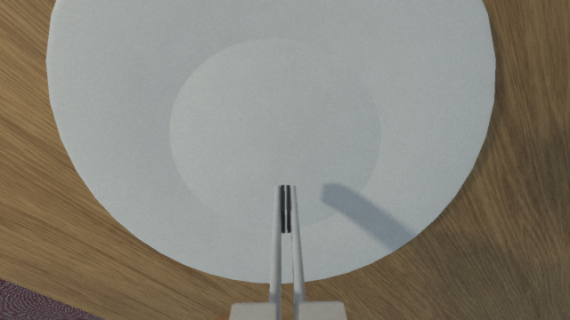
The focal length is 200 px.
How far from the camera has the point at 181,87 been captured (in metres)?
0.12

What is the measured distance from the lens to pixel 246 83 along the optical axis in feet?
0.41

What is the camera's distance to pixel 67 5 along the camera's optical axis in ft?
0.30

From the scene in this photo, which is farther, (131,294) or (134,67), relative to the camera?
(131,294)

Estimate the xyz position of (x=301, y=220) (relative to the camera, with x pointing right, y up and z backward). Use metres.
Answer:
(0.015, -0.054, -0.181)

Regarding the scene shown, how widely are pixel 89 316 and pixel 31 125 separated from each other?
2149 millimetres

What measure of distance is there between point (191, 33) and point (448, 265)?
12.36 inches

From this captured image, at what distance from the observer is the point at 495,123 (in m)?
0.14

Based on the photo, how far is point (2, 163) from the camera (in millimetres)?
155

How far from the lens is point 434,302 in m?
0.26

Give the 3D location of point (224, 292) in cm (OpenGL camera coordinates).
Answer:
(-7.2, -15.9, -24.3)

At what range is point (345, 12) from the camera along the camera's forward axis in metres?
0.10

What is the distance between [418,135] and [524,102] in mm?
74

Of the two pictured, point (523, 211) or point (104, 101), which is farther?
point (523, 211)

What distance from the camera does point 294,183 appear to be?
0.16 metres

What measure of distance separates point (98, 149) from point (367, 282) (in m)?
0.28

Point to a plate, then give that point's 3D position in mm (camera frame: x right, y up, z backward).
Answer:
(269, 116), at (-10, 29, -134)

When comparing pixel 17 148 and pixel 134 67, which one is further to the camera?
pixel 17 148
